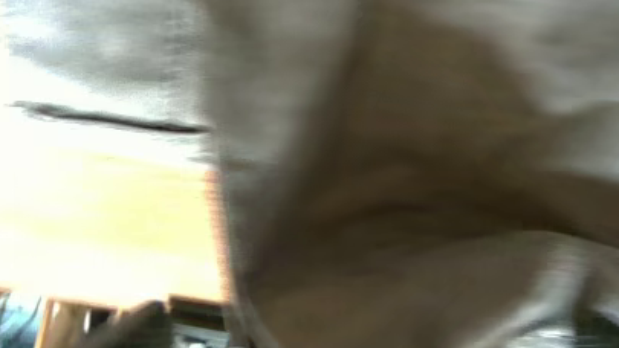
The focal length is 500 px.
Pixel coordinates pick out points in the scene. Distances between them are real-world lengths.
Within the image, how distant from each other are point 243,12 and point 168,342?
0.079 meters

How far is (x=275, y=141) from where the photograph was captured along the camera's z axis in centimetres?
14.9

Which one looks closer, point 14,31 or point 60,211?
point 14,31

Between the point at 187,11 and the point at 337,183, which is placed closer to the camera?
the point at 187,11

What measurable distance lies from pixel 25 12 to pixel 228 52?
67mm

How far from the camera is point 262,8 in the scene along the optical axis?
0.417 ft

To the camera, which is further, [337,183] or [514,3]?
[337,183]

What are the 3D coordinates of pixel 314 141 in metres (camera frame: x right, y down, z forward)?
(0.002, -0.010, 0.153)

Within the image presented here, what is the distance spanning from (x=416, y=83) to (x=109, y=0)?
0.088 meters

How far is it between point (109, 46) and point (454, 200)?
0.119 m

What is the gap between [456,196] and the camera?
0.164 meters

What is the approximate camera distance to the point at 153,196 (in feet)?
0.824

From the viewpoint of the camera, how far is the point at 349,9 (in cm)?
12.6

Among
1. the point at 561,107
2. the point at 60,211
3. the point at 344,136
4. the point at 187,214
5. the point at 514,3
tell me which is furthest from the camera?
the point at 60,211

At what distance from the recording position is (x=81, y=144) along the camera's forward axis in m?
0.224

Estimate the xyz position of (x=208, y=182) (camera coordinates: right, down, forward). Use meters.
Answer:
(-0.043, 0.003, 0.226)

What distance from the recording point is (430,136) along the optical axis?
0.504 ft

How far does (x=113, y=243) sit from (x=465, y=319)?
0.249 metres

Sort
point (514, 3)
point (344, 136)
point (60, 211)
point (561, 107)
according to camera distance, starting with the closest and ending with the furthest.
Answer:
point (514, 3) → point (561, 107) → point (344, 136) → point (60, 211)

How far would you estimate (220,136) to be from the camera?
14.7cm

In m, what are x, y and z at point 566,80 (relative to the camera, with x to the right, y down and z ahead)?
(0.070, -0.026, 0.126)

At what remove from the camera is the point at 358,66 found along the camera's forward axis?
13.9 cm
